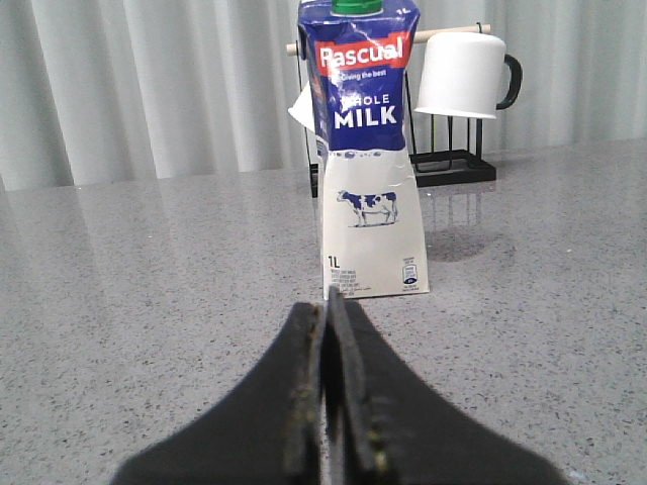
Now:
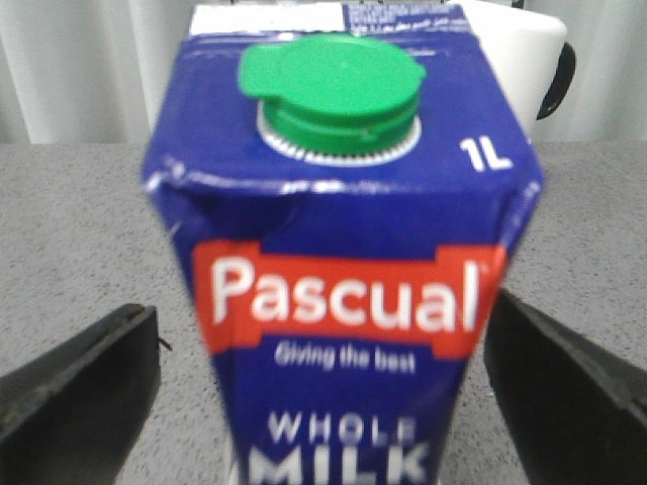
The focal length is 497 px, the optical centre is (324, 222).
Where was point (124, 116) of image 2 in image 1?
[218, 154]
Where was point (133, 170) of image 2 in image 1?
[229, 181]
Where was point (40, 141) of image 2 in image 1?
[164, 177]
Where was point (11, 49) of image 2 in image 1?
[149, 110]
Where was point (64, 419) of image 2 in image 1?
on the gripper
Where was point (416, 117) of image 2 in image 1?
[382, 0]
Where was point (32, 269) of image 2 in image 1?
[180, 219]
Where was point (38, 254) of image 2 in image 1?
[181, 214]
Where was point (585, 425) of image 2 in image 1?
on the gripper
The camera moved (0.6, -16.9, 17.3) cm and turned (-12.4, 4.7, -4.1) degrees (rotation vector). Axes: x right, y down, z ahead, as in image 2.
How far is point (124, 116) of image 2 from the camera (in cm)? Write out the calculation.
Same point in image 1: (218, 154)
Lens distortion: small
Without the rotation = (218, 154) rotated by (12.4, -4.7, 4.1) degrees = (177, 27)
Shift in y = 27 - 116 = -89 px
Pixels from centre = 27 - 222 = -195 px
Depth = (focal length * move down - pixels from centre * move ahead) / shift = (497 * (-16.9) - (-195) * 17.3) / (-89) = (-8399.3 - (-3373.5)) / (-89) = -5025.8 / (-89) = 56.5 cm
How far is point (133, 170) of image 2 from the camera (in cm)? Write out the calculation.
Same point in image 1: (229, 181)
Lens distortion: small
Without the rotation = (229, 181) rotated by (12.4, -4.7, 4.1) degrees = (188, 58)
Shift in y = 58 - 170 = -112 px
Pixels from centre = 58 - 222 = -164 px
Depth = (focal length * move down - pixels from centre * move ahead) / shift = (497 * (-16.9) - (-164) * 17.3) / (-112) = (-8399.3 - (-2837.2)) / (-112) = -5562.1 / (-112) = 49.7 cm
